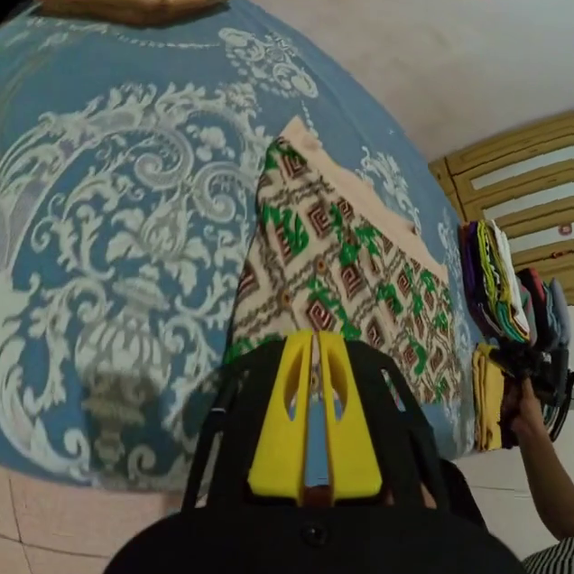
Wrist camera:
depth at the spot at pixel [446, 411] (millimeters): 636
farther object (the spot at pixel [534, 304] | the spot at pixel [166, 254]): spot at pixel [534, 304]
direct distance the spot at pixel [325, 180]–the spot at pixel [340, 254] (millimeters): 171
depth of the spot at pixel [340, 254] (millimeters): 493
